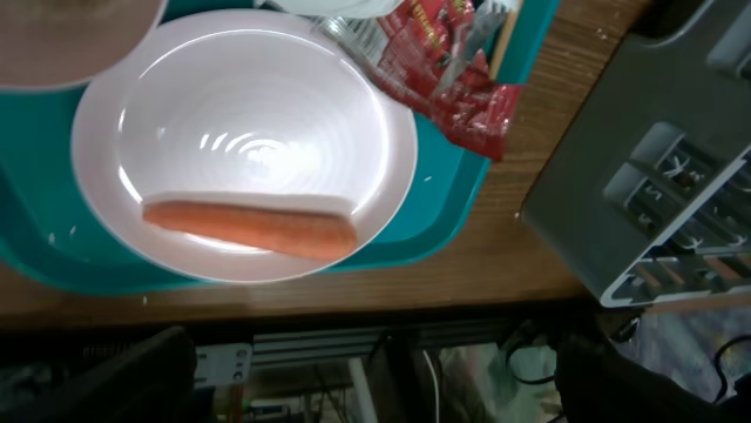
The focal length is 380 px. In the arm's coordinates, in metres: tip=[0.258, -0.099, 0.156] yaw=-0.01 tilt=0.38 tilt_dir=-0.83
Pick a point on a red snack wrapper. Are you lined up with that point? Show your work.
Red snack wrapper: at (397, 45)
Where the gripper would land: (299, 85)
Error right in the image: about 0.047 m
Error up in the image: about 0.026 m
Image right, in the arm's axes = (cos(yaw), sin(yaw)) = (cos(-0.01), sin(-0.01)) = (1.000, -0.010)
Image up, in the arm's axes = (-sin(yaw), cos(yaw)) = (0.010, 1.000)
Move = error right * image right + error up * image up = 0.047 * (1.000, -0.010) + 0.026 * (0.010, 1.000) = (0.047, 0.026) m
Target = tip + move = (0.258, -0.099) + (0.047, 0.026) = (0.305, -0.073) m
Distance to move = sqrt(0.047^2 + 0.026^2) = 0.054 m
Lined up (within 0.02 m)? 0.054 >= 0.02, so no
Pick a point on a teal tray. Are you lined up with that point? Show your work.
Teal tray: at (59, 246)
Where the gripper would land: (299, 85)
Error right in the image: about -0.163 m
Error up in the image: about -0.090 m
Image right, in the arm's axes = (cos(yaw), sin(yaw)) = (cos(-0.01), sin(-0.01)) = (1.000, -0.010)
Image up, in the arm's axes = (-sin(yaw), cos(yaw)) = (0.010, 1.000)
Move = error right * image right + error up * image up = -0.163 * (1.000, -0.010) + (-0.090) * (0.010, 1.000) = (-0.164, -0.088) m
Target = tip + move = (0.258, -0.099) + (-0.164, -0.088) = (0.094, -0.187) m
Distance to move = sqrt((-0.164)^2 + (-0.088)^2) = 0.186 m
Lined up (within 0.02 m)? 0.186 >= 0.02, so no
